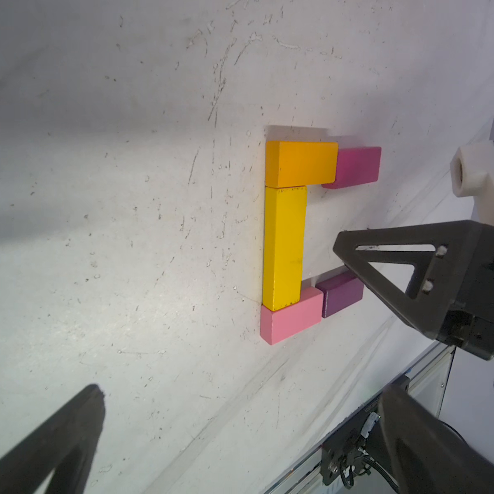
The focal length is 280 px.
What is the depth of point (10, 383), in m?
0.142
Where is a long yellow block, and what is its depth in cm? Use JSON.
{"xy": [284, 248], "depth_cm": 20.9}
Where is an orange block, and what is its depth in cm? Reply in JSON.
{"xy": [301, 164], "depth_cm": 19.8}
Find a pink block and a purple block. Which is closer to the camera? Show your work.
Pink block: at (291, 318), depth ~ 23.4 cm
Purple block: at (341, 293), depth ~ 27.0 cm
Comparison: 23.4 < 27.0
Closer to the camera: pink block
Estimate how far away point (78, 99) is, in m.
0.130
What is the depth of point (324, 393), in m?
0.328
